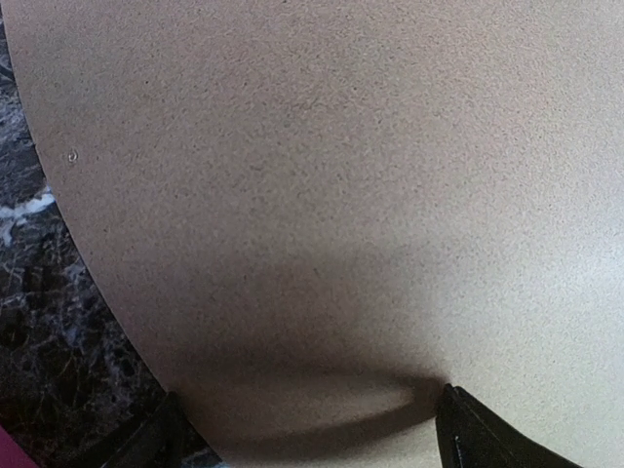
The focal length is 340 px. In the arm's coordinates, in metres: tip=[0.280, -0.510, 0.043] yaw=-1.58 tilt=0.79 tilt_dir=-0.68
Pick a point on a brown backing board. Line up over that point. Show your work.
Brown backing board: at (336, 207)
Where the gripper would land: (308, 411)
Error right in the image: about -0.002 m
Error up in the image: about 0.059 m
Image right, in the arm's axes = (cos(yaw), sin(yaw)) = (cos(-1.58), sin(-1.58)) = (-0.009, -1.000)
Image up, in the arm's axes = (-sin(yaw), cos(yaw)) = (1.000, -0.009)
Move = error right * image right + error up * image up = -0.002 * (-0.009, -1.000) + 0.059 * (1.000, -0.009) = (0.059, 0.001) m
New position = tip + move = (0.280, -0.510) + (0.059, 0.001) = (0.339, -0.509) m
Distance to move = sqrt(0.059^2 + 0.001^2) = 0.059 m
Lined up before moving (within 0.02 m)? 0.059 >= 0.02, so no
